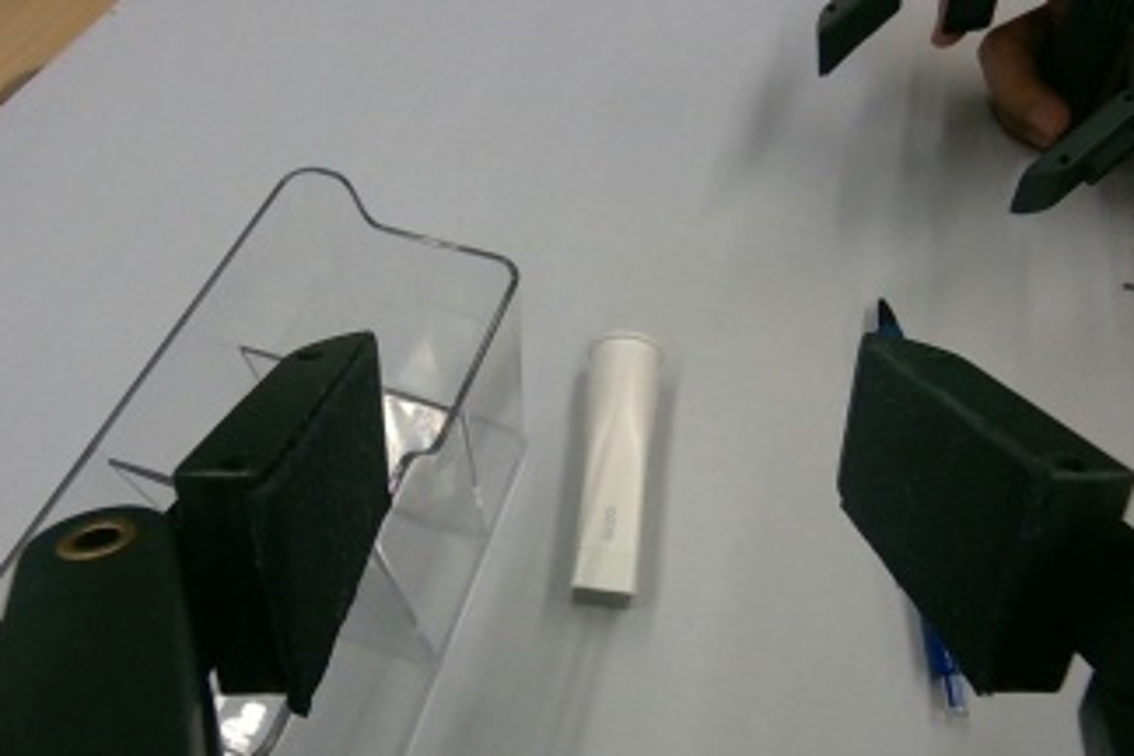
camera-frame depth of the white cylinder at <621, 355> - 25.4 centimetres
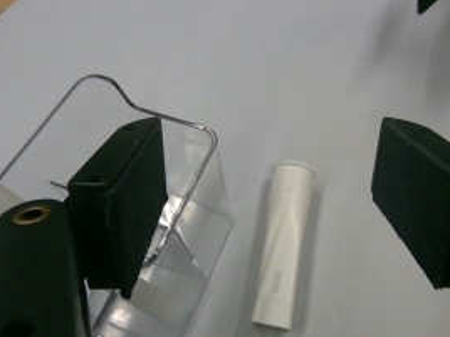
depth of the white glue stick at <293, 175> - 20.7 centimetres
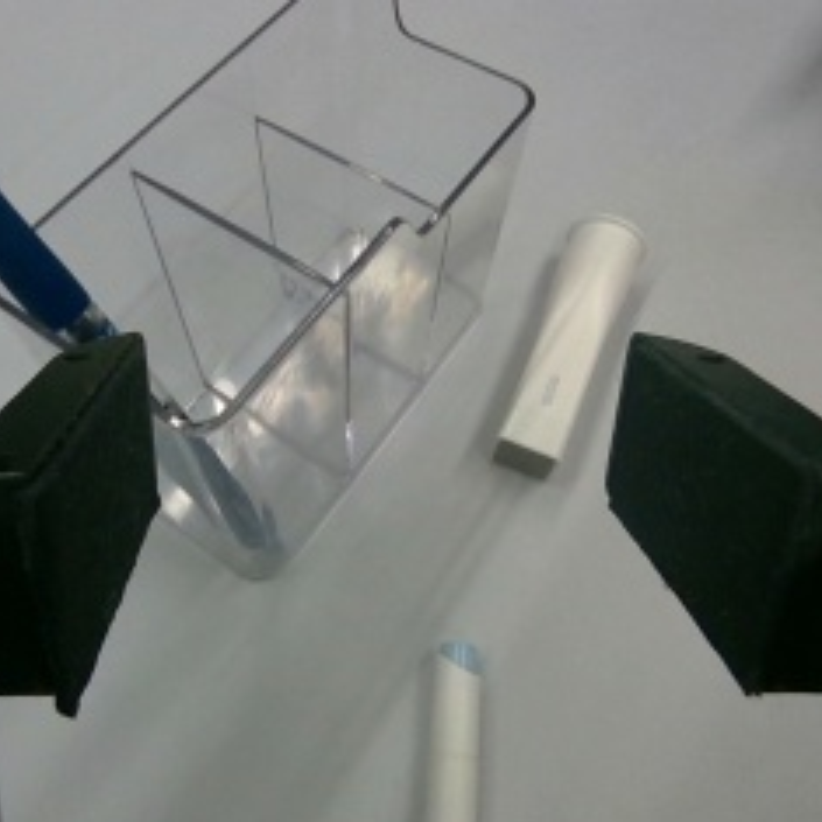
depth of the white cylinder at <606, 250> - 24.3 centimetres
